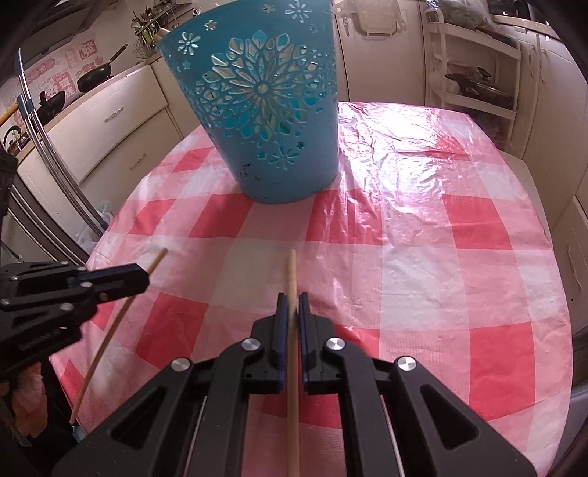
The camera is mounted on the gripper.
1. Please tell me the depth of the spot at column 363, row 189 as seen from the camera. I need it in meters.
It's about 0.18 meters away.
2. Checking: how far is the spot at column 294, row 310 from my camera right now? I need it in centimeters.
13 centimeters.
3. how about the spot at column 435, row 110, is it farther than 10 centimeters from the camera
Yes
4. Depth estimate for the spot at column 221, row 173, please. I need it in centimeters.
Somewhere near 24 centimeters.
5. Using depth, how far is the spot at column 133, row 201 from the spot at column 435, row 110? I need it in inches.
~18 inches
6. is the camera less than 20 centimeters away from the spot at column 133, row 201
No
